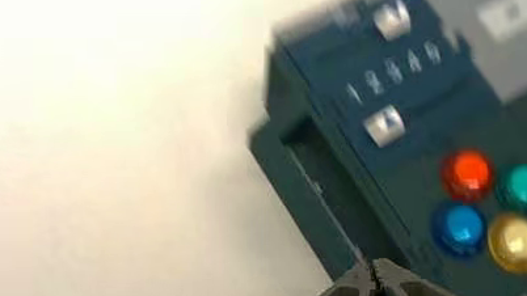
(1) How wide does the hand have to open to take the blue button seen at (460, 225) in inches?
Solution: 1.0 in.
